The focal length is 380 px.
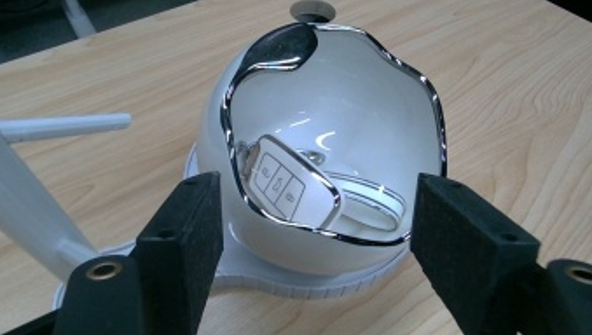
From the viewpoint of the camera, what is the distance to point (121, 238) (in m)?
0.292

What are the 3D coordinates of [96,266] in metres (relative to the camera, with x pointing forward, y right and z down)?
(0.065, -0.036, 0.018)

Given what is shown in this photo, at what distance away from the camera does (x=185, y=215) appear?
79 millimetres

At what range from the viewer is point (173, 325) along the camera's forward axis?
0.074 m

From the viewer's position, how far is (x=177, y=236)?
0.232 ft

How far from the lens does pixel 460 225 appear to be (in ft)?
0.274

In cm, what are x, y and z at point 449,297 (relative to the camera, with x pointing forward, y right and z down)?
(8.7, 3.5, 3.0)

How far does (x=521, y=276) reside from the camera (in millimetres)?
73

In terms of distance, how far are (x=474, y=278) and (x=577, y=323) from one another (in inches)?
0.92

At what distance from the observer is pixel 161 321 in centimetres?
7.3

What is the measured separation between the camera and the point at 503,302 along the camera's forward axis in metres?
0.074

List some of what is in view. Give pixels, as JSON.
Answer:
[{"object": "white car key fob", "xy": [294, 184]}]
